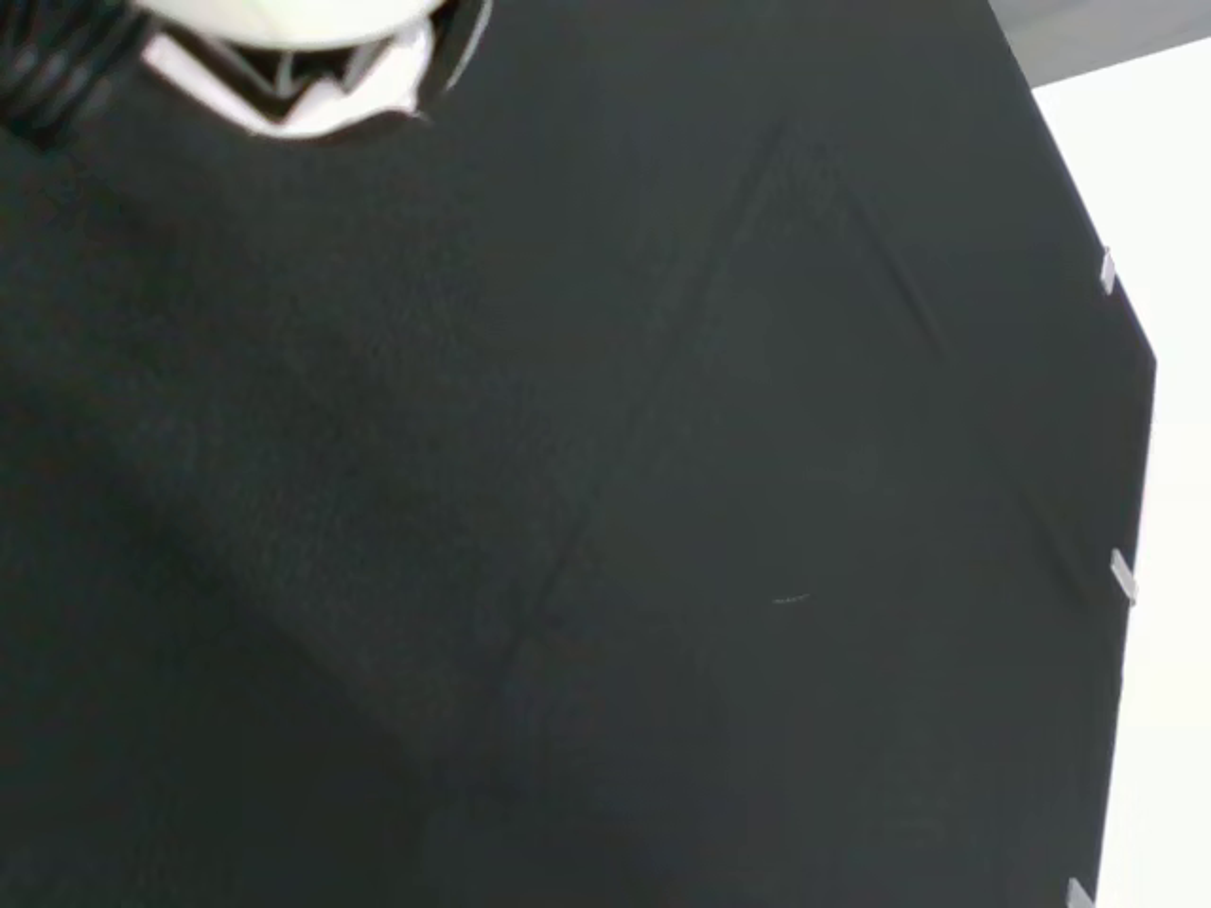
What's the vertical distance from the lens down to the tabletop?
29 cm

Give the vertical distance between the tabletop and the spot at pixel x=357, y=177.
0 cm

